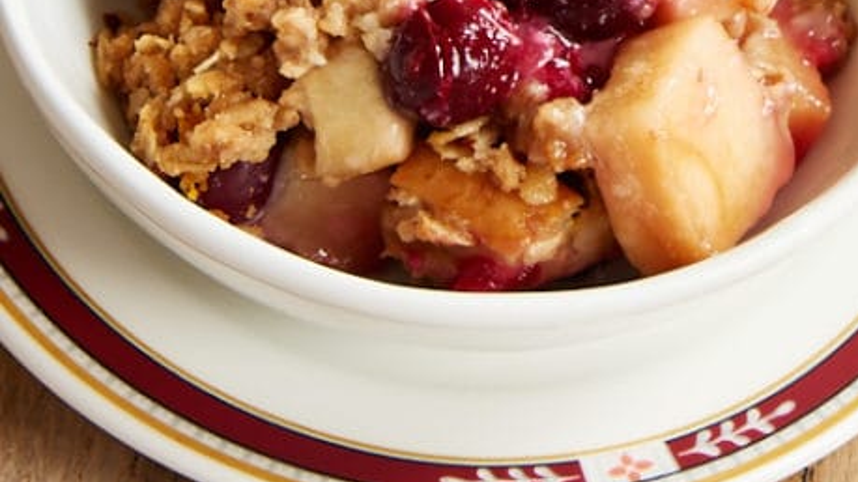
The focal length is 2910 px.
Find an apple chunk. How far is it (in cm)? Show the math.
Pixel: (685, 144)
Edges: (679, 266), (686, 21)
Size in the image = sqrt((686 - 679)^2 + (266 - 21)^2) = 245 px
Physical size: about 3.2 cm
Depth = focal length * physical size / size in the image = 2910 * 3.2 / 245 = 38.0 cm
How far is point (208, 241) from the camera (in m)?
0.362
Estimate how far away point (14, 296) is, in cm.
38.1
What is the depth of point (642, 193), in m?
0.375
